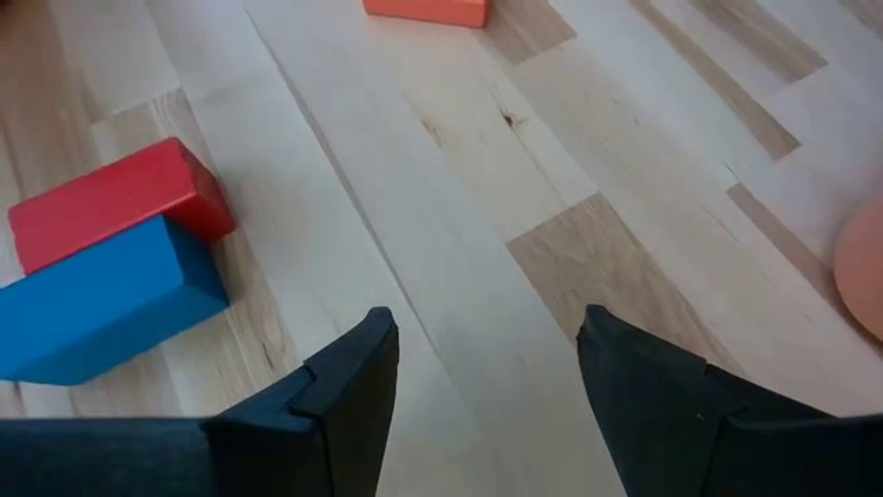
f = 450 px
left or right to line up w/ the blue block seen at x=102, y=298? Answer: Left.
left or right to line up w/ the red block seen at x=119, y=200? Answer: Left.
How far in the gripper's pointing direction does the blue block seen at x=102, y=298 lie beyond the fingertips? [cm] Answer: 3.0 cm.
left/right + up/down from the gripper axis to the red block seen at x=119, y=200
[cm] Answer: 12.3 cm left and 2.0 cm up.
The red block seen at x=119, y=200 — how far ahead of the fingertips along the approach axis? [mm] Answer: 53 mm.
